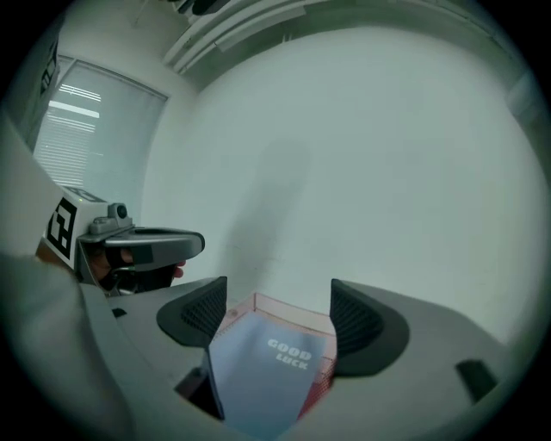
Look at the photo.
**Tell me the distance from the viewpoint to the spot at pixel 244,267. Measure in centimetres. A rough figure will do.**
50 centimetres.

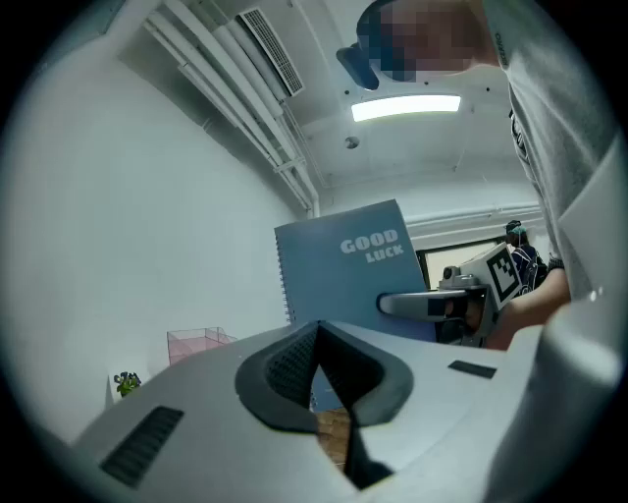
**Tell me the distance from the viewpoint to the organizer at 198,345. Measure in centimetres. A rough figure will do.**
62 centimetres.

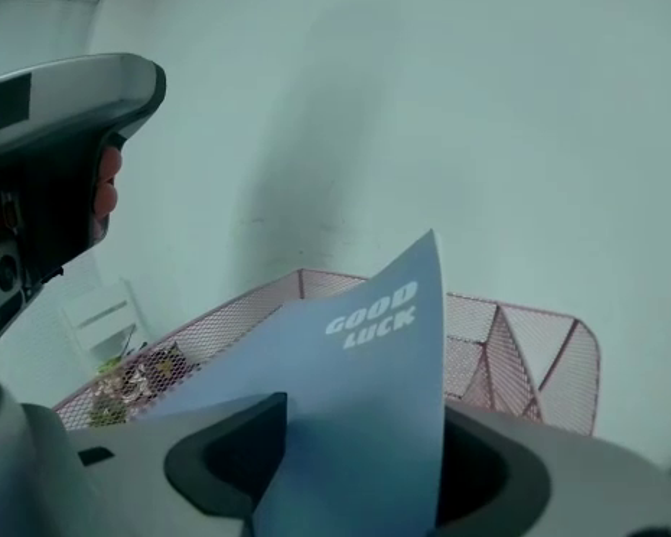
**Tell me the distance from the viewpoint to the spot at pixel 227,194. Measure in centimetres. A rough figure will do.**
49 centimetres.

